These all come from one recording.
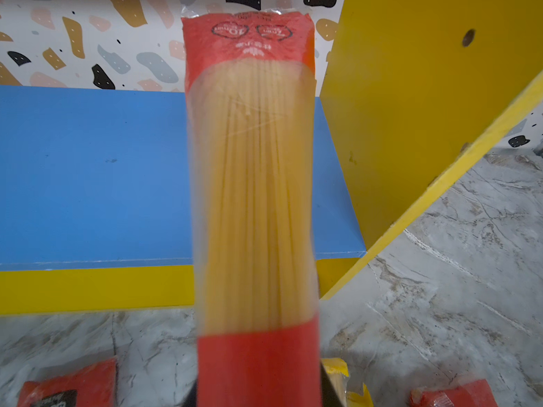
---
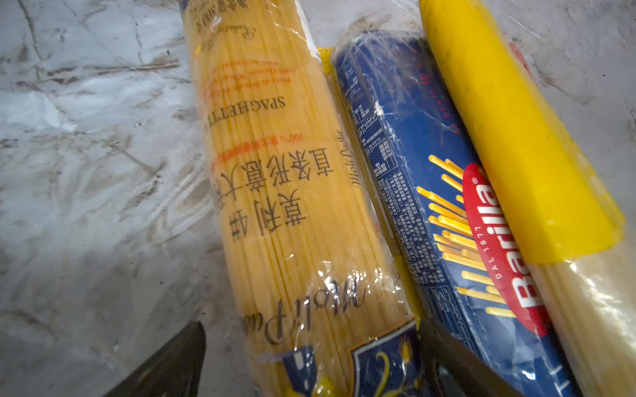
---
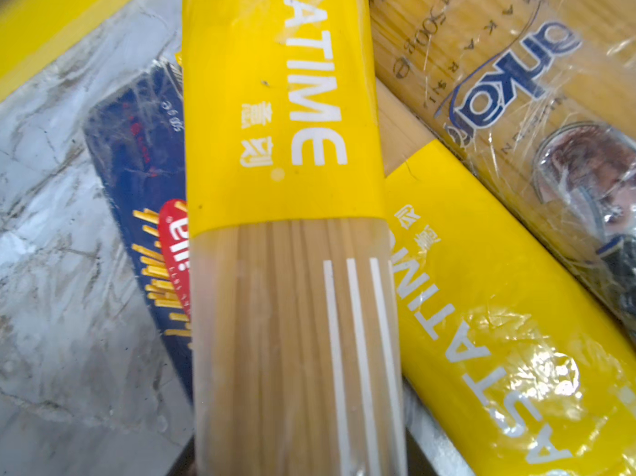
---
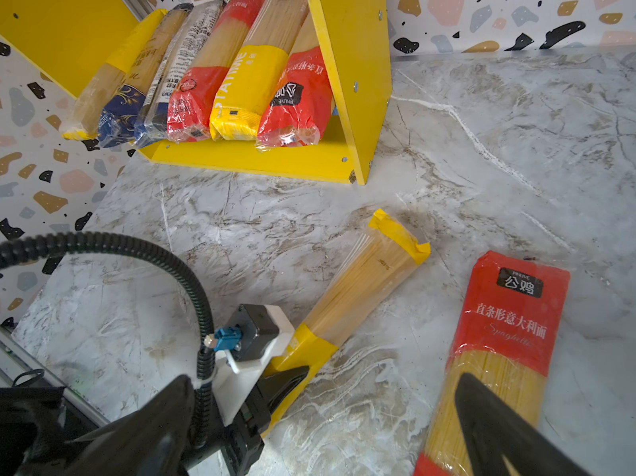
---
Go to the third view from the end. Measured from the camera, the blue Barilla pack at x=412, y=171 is 11.6 cm away.
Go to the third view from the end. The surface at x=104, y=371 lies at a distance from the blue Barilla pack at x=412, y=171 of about 18.7 cm.
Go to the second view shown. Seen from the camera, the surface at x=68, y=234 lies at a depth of 12.6 cm.
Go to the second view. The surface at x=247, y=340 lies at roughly 9.0 cm from the camera.
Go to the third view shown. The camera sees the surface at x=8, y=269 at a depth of 21.9 cm.
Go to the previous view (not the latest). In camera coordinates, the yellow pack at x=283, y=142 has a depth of 8.7 cm.
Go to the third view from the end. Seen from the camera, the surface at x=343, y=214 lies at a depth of 10.3 cm.
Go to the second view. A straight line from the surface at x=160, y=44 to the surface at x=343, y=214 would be 18.7 cm long.
